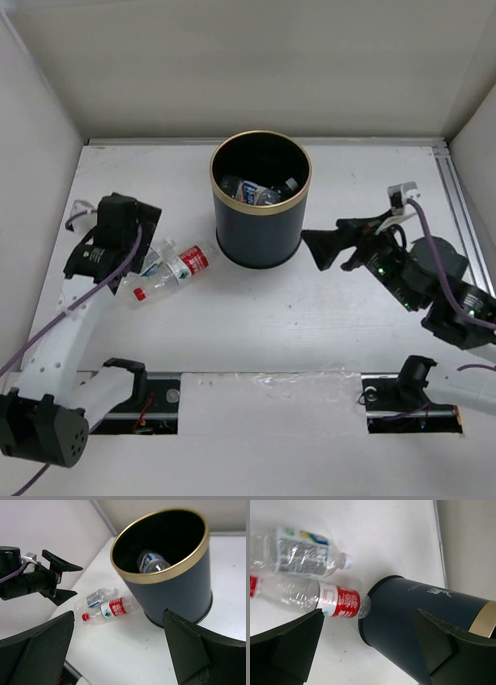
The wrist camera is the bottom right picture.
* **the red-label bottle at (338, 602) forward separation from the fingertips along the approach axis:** 8 centimetres
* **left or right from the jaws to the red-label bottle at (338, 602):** left
